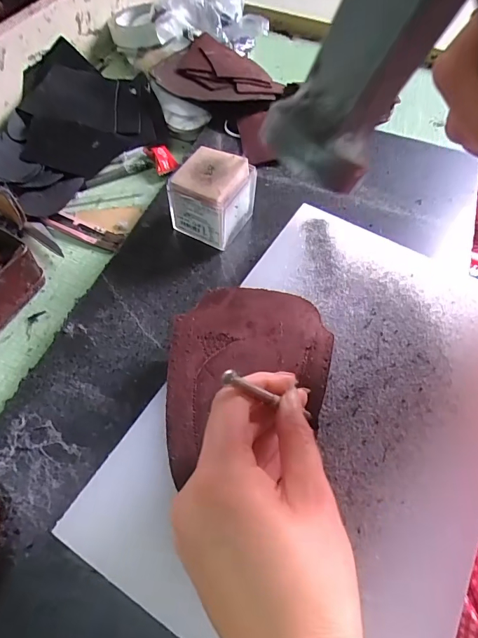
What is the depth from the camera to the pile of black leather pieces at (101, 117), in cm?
45.5
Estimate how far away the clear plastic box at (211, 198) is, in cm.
34.4
